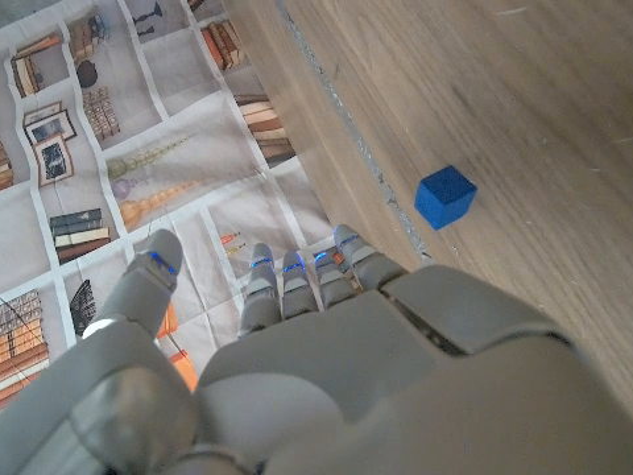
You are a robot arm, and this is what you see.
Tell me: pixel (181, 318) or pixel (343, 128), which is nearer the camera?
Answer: Pixel (343, 128) is closer to the camera.
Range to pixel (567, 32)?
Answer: Somewhere near 5.0 in.
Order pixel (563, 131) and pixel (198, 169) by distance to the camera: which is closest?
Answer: Pixel (563, 131) is closer.
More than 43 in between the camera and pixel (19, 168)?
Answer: no
